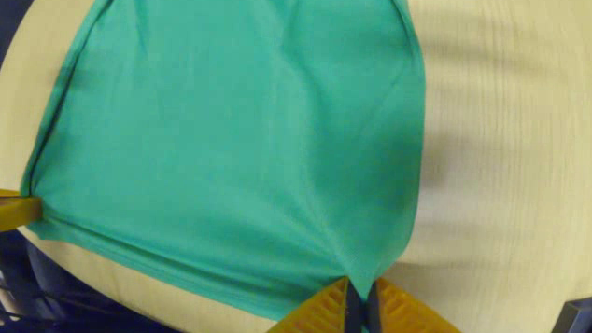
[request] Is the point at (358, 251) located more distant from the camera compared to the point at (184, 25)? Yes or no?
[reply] no
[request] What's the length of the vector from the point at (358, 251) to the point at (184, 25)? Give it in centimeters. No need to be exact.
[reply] about 22cm
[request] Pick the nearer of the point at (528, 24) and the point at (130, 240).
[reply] the point at (528, 24)
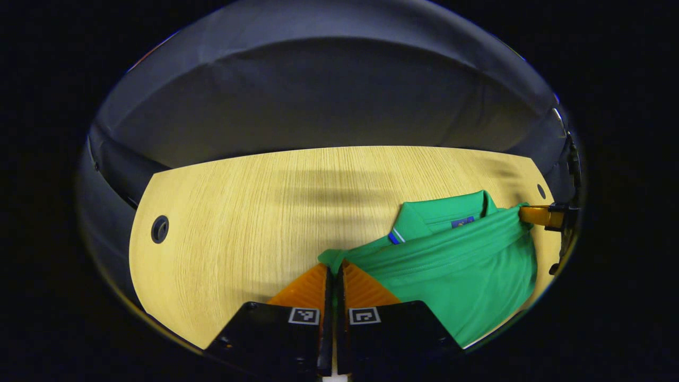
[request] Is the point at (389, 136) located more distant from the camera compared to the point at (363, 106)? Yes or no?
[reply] yes
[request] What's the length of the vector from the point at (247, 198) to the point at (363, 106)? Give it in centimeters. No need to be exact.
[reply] about 18cm
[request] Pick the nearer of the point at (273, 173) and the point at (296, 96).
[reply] the point at (296, 96)
